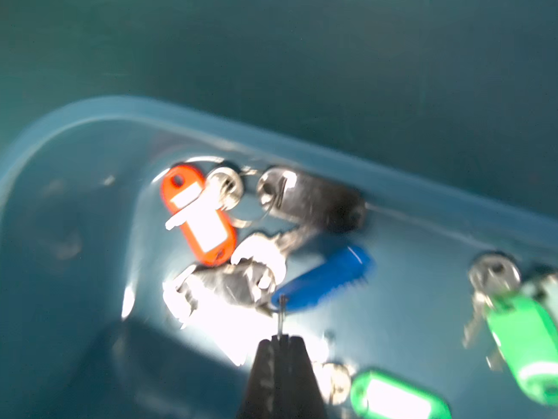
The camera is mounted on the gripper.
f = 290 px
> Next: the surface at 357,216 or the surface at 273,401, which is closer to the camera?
surface at 273,401
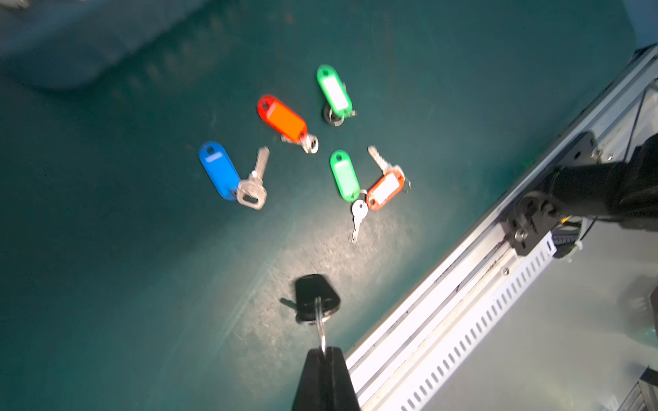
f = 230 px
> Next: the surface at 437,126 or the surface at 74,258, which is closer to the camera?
surface at 74,258
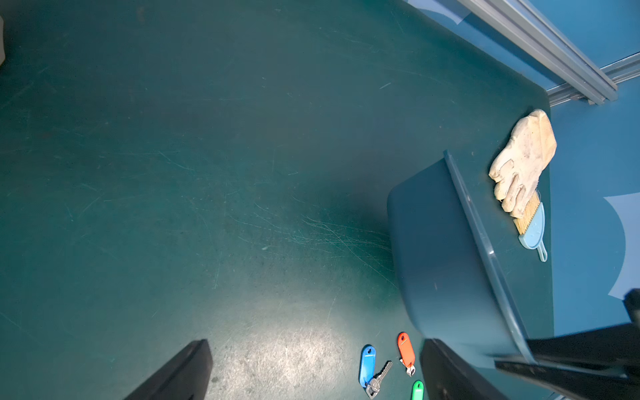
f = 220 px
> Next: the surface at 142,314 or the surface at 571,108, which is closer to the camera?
surface at 142,314
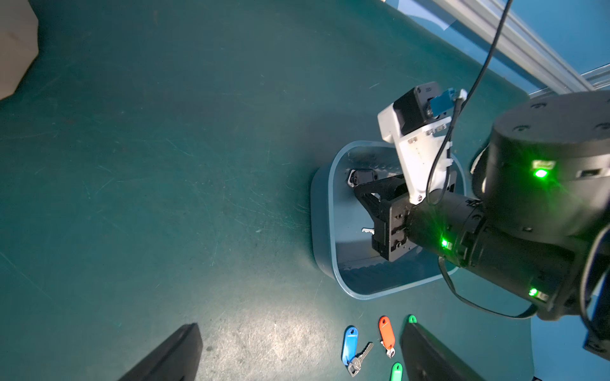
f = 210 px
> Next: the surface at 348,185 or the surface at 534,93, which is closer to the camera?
surface at 348,185
